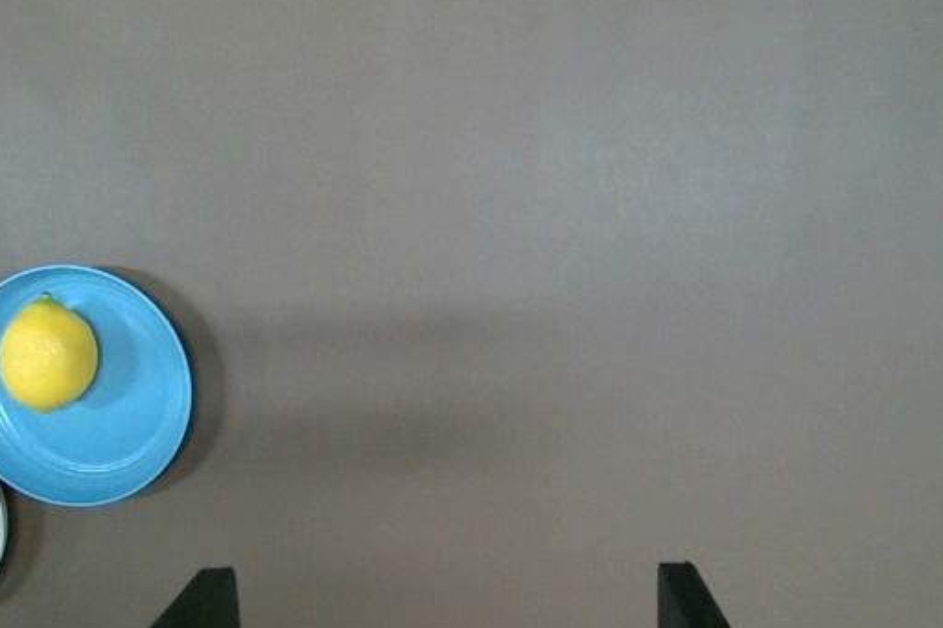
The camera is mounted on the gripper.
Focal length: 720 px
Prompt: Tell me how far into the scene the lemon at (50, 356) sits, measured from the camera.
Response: 533 mm

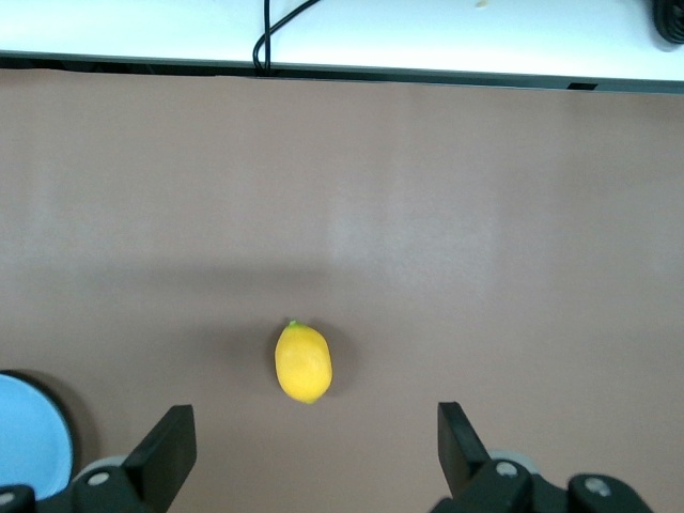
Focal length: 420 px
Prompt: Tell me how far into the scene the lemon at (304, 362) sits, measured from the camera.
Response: 436 mm

